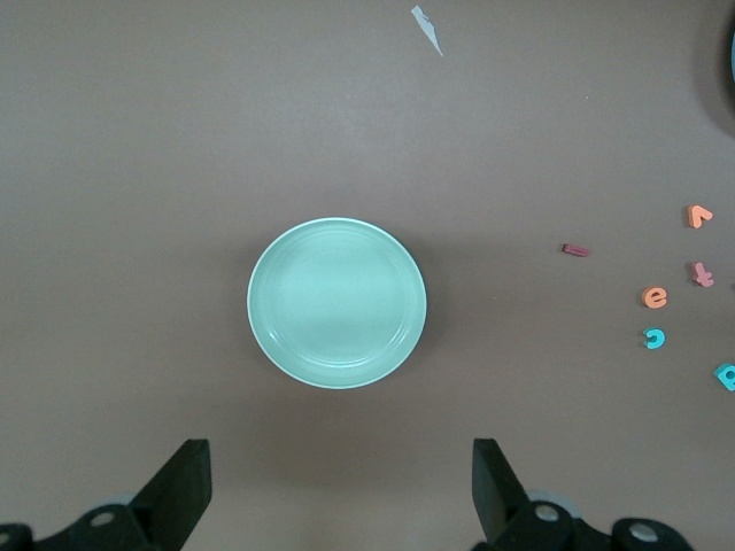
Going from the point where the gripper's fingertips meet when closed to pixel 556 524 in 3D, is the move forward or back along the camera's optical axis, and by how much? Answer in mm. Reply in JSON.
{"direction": "back", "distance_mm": 65}

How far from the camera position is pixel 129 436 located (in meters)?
0.551

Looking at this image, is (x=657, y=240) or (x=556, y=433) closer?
(x=657, y=240)

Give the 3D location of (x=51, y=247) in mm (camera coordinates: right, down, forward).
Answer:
(-358, -37, 494)

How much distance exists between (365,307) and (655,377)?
368mm

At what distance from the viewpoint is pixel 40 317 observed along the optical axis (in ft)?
1.682

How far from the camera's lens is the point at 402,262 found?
19.17 inches

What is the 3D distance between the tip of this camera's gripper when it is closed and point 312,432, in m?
0.413

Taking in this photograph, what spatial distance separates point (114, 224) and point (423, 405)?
414mm

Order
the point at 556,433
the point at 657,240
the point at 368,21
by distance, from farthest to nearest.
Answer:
the point at 556,433, the point at 657,240, the point at 368,21

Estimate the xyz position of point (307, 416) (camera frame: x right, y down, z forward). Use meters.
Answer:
(-0.079, 0.167, 0.548)

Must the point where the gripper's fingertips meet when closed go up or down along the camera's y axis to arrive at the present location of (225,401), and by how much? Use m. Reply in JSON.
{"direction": "down", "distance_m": 0.085}

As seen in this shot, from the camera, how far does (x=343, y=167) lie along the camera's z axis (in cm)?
47.9

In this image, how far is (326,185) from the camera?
48.3 centimetres

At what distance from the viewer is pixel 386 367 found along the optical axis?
50.9 cm

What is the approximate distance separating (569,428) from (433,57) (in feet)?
1.531

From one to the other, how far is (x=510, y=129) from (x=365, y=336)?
27.8 centimetres

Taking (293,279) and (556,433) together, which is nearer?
(293,279)

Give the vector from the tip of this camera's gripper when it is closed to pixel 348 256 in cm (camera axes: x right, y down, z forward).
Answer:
(-1.5, -8.9, 33.1)

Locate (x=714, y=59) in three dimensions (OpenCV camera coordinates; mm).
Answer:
(357, -230, 459)

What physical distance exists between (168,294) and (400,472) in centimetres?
36.0

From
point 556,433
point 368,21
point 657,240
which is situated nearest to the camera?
point 368,21

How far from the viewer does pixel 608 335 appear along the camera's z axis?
52.9 cm

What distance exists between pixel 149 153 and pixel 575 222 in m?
0.472

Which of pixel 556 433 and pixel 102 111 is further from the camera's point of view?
pixel 556 433

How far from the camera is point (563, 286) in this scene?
0.514 metres

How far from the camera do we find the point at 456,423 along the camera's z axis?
0.553 metres
